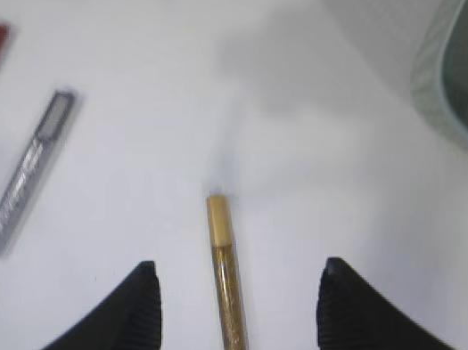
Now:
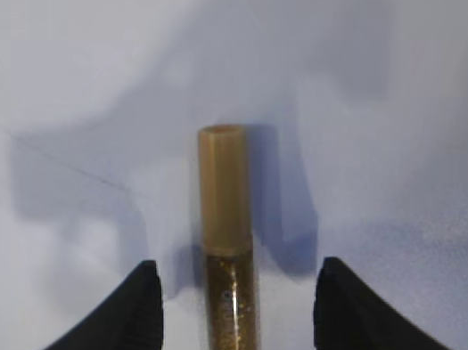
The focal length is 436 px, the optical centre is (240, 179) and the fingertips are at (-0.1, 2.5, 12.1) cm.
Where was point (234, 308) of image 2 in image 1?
[223, 271]
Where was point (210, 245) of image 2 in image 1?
[214, 242]
